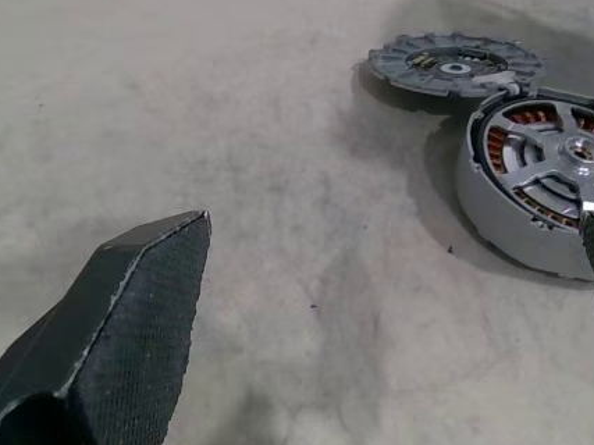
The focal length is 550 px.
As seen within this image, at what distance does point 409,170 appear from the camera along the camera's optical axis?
0.238 metres

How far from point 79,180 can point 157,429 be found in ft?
0.541

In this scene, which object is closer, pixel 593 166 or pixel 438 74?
pixel 593 166

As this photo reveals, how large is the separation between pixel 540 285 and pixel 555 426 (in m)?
0.056

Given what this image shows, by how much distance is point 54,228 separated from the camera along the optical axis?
0.209m

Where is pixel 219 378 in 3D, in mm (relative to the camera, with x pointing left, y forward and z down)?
(23, 173, 48)

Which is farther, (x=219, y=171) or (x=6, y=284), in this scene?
(x=219, y=171)

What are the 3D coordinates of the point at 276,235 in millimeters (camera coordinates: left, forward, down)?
(7, 210, 5)

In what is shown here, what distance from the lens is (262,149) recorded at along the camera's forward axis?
24.1cm

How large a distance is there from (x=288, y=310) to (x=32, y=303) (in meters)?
0.084

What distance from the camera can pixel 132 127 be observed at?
24.7 centimetres

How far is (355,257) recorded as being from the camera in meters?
0.205

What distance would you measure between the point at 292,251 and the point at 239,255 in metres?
0.019

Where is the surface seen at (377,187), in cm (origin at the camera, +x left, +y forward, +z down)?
(-3.5, 23.0, -1.5)

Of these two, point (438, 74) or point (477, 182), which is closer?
point (477, 182)

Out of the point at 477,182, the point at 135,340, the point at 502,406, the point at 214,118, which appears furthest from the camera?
the point at 214,118

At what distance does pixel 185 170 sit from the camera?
23.0 centimetres

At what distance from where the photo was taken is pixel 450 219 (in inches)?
8.69

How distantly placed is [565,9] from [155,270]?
36.8cm

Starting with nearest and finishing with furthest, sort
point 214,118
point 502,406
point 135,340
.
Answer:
point 135,340, point 502,406, point 214,118

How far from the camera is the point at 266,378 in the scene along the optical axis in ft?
0.568

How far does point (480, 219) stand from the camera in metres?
0.207

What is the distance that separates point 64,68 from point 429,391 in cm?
22.8
